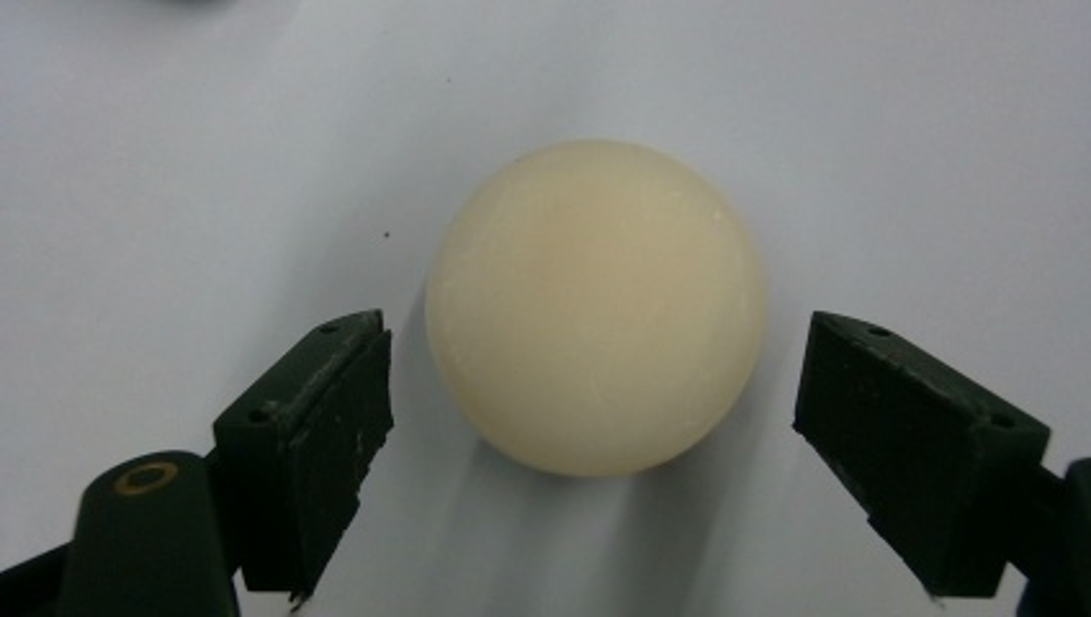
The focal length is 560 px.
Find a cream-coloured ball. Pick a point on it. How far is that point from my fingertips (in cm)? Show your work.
Where the fingertips would meet: pixel (593, 345), depth ≈ 11.4 cm
Cream-coloured ball: pixel (595, 302), depth ≈ 10.0 cm
Ahead = object depth − fingertip depth = 10.0 − 11.4 = -1.4 cm
Right of the fingertips ≈ -0.1 cm
Down from the fingertips ≈ -0.9 cm
Total distance = √(ahead² + right² + down²) = √((-1.4)² + (-0.1)² + (-0.9)²) = 1.7 cm
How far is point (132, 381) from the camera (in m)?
0.145
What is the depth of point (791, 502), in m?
0.130
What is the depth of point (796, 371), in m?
0.135
